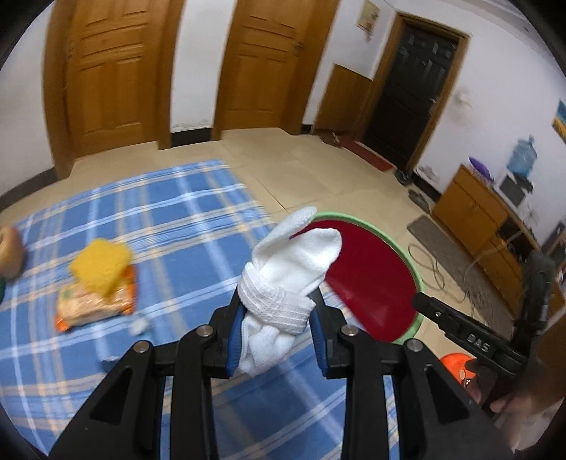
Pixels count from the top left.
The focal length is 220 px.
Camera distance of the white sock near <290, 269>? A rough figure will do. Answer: 0.1 m.
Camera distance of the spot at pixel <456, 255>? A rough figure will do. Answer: 1.3 m.
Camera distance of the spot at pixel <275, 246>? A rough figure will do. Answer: 0.1 m.
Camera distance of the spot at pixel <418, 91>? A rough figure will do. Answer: 1.7 m.
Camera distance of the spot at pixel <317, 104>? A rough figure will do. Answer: 2.0 m.
